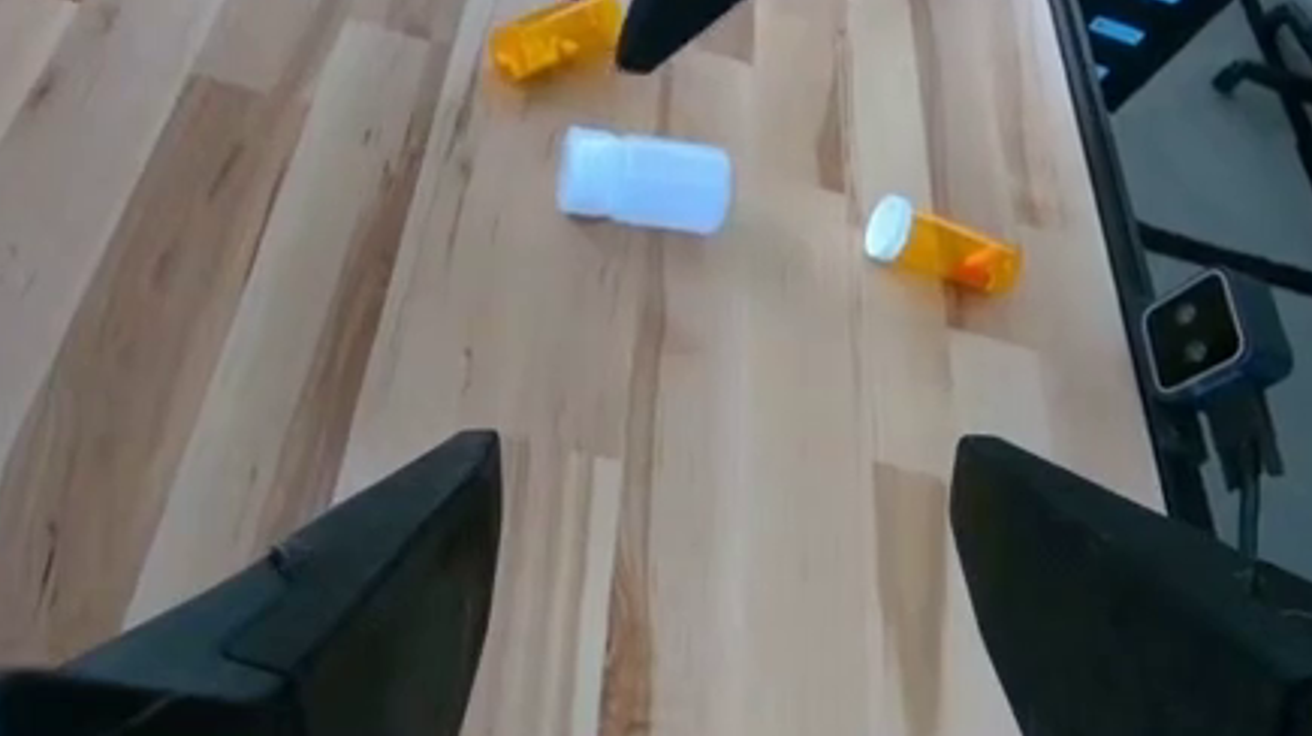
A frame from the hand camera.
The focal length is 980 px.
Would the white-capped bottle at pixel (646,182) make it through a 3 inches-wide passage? Yep
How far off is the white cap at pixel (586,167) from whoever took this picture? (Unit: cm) 36.2 centimetres
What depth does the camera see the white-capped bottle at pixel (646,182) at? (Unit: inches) 14.3 inches
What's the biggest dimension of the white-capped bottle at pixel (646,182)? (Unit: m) 0.064 metres
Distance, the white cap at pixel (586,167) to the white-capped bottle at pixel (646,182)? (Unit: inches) 0.9 inches
